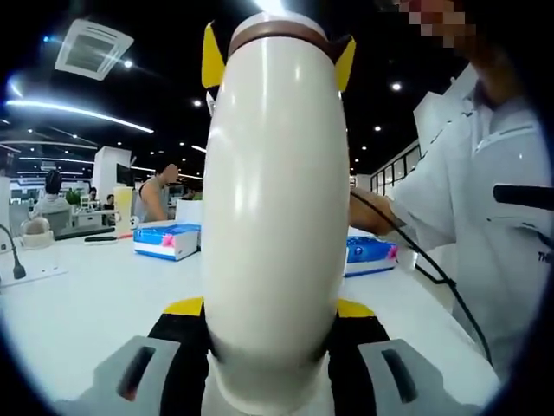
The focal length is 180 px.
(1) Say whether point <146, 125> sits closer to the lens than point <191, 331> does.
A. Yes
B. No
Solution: B
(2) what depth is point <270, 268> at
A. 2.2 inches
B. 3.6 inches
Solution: A
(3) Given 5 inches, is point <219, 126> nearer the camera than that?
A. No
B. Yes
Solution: B
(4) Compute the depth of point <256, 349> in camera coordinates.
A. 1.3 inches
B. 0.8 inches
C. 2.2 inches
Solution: C
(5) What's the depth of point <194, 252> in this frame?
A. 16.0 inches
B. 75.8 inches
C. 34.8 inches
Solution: A
